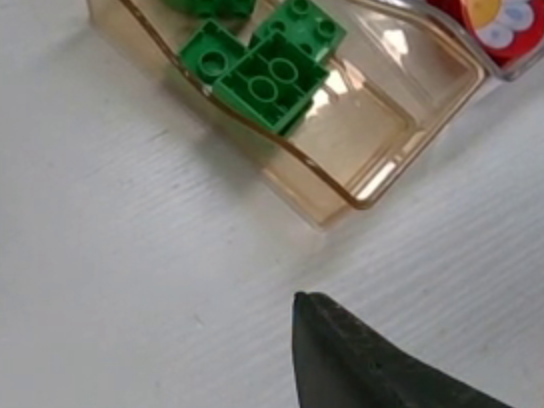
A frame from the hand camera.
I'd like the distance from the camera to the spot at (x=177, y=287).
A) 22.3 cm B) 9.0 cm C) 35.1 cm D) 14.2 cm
C) 35.1 cm
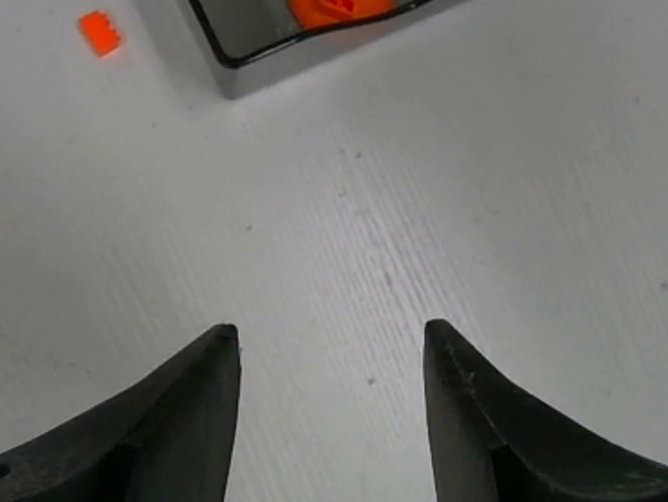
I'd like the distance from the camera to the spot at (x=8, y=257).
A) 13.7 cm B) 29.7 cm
B) 29.7 cm
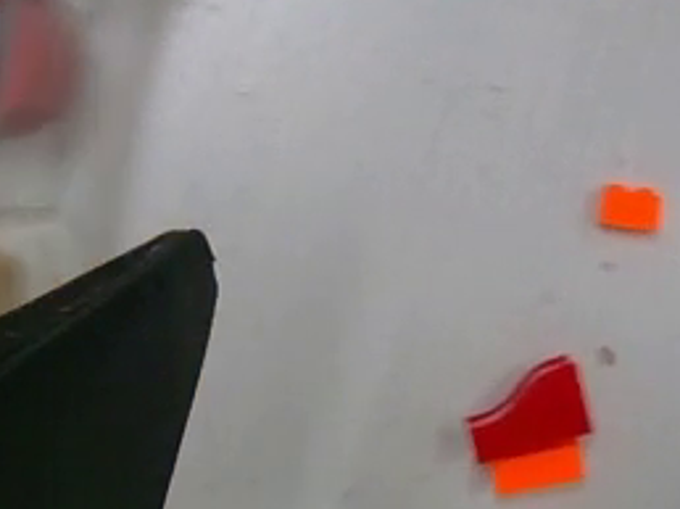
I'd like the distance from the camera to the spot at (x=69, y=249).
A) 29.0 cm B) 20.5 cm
A) 29.0 cm
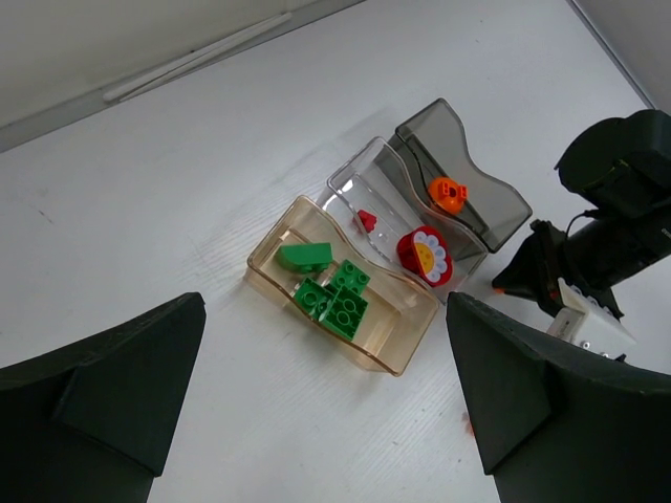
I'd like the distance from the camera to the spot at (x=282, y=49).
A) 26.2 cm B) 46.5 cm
B) 46.5 cm
